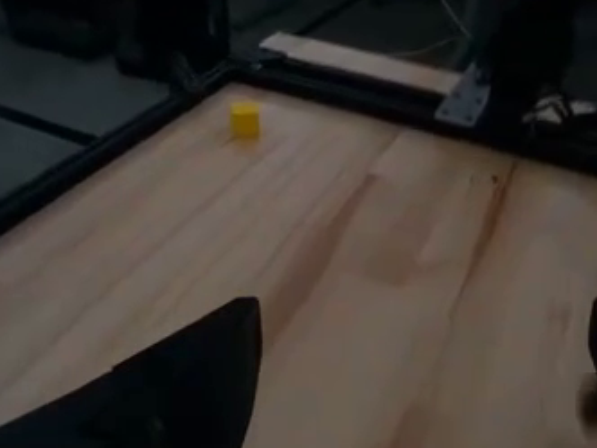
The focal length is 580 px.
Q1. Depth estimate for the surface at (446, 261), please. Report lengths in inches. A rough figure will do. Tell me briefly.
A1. The surface at (446, 261) is at a depth of 20 in.

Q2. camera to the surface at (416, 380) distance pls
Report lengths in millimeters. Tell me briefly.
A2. Along the camera's viewing axis, the surface at (416, 380) is 419 mm out.

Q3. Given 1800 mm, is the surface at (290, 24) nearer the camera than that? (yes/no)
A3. no

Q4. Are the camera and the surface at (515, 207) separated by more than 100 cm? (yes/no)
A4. no

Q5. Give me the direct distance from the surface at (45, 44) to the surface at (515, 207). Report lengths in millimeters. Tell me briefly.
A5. The surface at (45, 44) and the surface at (515, 207) are 2908 mm apart.

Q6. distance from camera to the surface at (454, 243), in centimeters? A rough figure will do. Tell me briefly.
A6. Measured from the camera, the surface at (454, 243) is 54 cm away.

